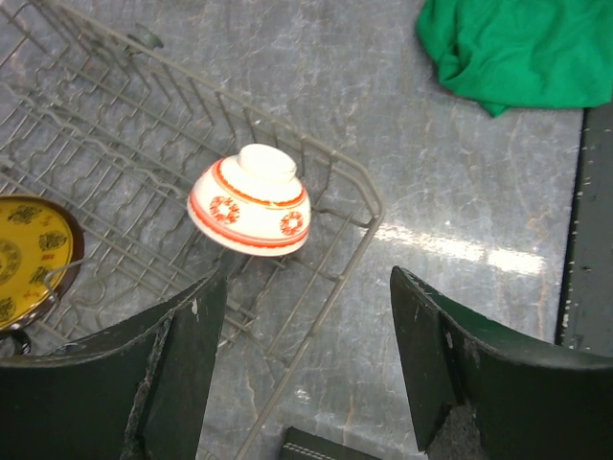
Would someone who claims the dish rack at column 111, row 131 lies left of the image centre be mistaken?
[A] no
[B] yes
[A] no
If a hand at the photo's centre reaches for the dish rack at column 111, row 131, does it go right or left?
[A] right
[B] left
[B] left
